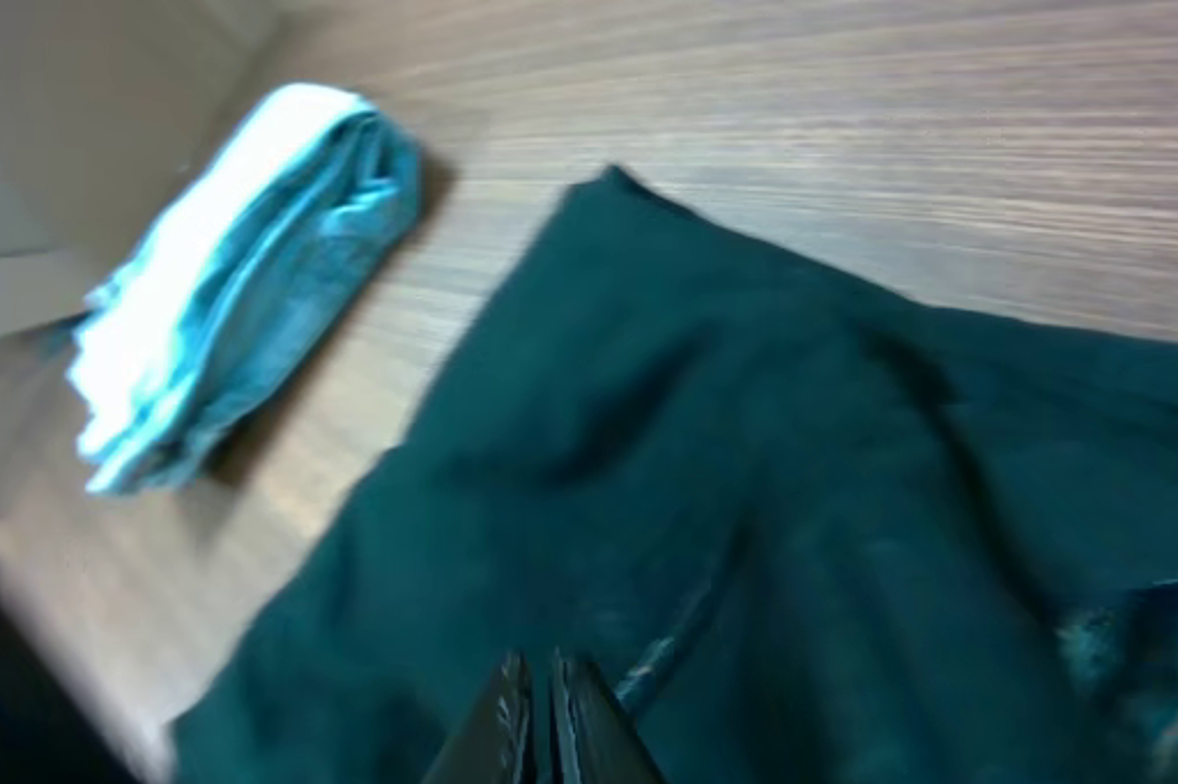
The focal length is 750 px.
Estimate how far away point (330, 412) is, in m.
0.390
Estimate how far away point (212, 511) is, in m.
0.421
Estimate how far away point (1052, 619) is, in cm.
11.8
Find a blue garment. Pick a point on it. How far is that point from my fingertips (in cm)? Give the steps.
Where the fingertips would meet: at (555, 685), depth ≈ 9.5 cm
Blue garment: at (249, 267), depth ≈ 39.6 cm
Forward = object depth − fingertip depth = 39.6 − 9.5 = 30.1 cm
Right of the fingertips ≈ -16.3 cm
Down from the fingertips ≈ -11.1 cm
Straight-line distance = √(forward² + right² + down²) = √(30.1² + (-16.3)² + (-11.1)²) = 36.0 cm
